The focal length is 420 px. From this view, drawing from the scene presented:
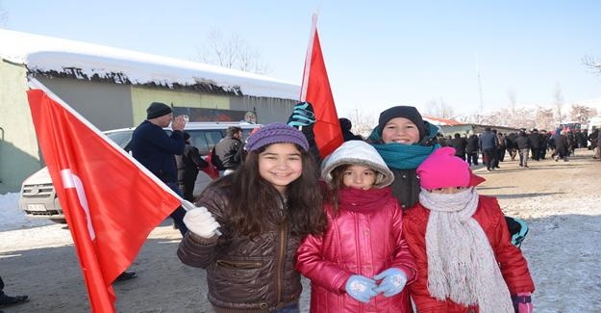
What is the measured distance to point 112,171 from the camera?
226 cm

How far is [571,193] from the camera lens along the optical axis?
9.88m

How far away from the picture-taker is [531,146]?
2220 cm

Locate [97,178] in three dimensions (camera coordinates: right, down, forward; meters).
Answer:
(-1.08, 0.12, 2.22)

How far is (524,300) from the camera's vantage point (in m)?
2.19

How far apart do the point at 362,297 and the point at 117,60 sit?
1583cm

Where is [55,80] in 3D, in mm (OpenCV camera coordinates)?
(-7687, -2382, 13039)

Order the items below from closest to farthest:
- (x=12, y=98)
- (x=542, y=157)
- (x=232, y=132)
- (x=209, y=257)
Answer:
(x=209, y=257)
(x=232, y=132)
(x=12, y=98)
(x=542, y=157)

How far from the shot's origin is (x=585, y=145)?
1438 inches

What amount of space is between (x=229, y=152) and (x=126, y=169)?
16.5 ft

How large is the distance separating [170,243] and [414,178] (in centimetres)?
515

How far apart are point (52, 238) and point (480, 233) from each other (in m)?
7.81

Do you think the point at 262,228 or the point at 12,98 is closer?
the point at 262,228

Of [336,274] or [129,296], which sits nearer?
[336,274]

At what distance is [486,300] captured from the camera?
85.2 inches

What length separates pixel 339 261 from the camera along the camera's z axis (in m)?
2.19

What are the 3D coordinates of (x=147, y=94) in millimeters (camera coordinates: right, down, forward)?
(-5847, -2354, 15906)

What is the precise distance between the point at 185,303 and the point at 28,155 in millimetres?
11502

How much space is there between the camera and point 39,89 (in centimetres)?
214

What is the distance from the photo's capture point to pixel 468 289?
2.24m

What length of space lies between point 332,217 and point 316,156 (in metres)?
0.86

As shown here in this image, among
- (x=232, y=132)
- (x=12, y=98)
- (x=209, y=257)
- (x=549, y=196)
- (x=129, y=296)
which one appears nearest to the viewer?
(x=209, y=257)

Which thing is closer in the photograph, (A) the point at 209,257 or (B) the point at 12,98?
(A) the point at 209,257
